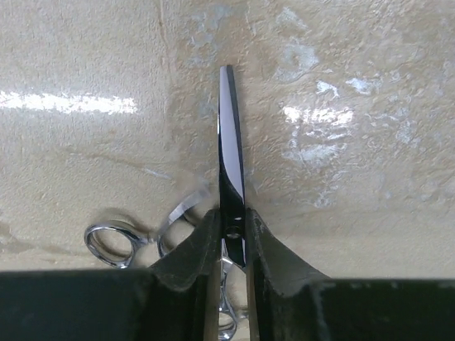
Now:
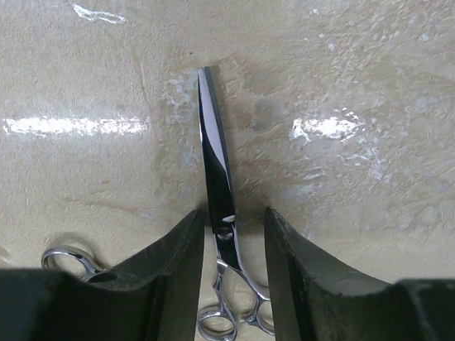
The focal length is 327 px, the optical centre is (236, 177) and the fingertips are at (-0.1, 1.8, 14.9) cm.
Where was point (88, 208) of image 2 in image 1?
[90, 162]
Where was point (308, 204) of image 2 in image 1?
[329, 168]
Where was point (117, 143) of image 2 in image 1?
[126, 87]
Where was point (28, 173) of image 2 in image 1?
[25, 118]
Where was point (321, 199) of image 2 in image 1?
[343, 162]
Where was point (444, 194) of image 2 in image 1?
out of view
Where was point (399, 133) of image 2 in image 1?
[433, 92]
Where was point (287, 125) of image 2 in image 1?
[315, 76]
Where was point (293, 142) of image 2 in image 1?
[319, 96]
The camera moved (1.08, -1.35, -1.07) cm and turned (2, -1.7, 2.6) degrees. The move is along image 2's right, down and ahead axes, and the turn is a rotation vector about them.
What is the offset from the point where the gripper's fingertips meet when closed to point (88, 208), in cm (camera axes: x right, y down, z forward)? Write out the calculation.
Same point in image 1: (90, 162)
Lens distortion: small
Without the rotation = (90, 162) rotated by (-2, 1.7, -2.6) degrees = (101, 180)
Shift in y = 180 - 208 = -28 px
Pixels from centre = 180 - 177 = 3 px
Depth = (focal length · move down - pixels from centre · move ahead) / shift = (327 · (-1.35) - 3 · (-1.07)) / (-28) = (-441.45 - (-3.21)) / (-28) = -438.24 / (-28) = 15.7 cm
Right of the camera = (x - centre x) · depth / focal length = (88 - 236) · 15.7 / 327 = -7.1 cm
Down from the camera = (y - centre y) · depth / focal length = (208 - 177) · 15.7 / 327 = 1.5 cm
Offset = (right, down, depth) - fingertips = (-7.1, 1.5, 15.7) - (-0.1, 1.8, 14.9) = (-7.0, -0.3, 0.8) cm
Between the fingers? no
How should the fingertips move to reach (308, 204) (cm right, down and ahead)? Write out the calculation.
Same point in image 1: (329, 168)
Lens distortion: small
Without the rotation = (329, 168) rotated by (-2, 1.7, -2.6) degrees = (339, 175)
Shift in x = 339 - 308 = 31 px
Pixels from centre = 339 - 236 = 103 px
Depth = (focal length · move right - pixels from centre · move ahead) / shift = (327 · 1.08 - 103 · (-1.07)) / 31 = (353.16 - (-110.21)) / 31 = 463.37 / 31 = 14.9 cm
Right of the camera = (x - centre x) · depth / focal length = (308 - 236) · 14.9 / 327 = 3.3 cm
Down from the camera = (y - centre y) · depth / focal length = (204 - 177) · 14.9 / 327 = 1.2 cm
Offset = (right, down, depth) - fingertips = (3.3, 1.2, 14.9) - (-0.1, 1.8, 14.9) = (3.4, -0.6, 0.0) cm
Between the fingers? maybe
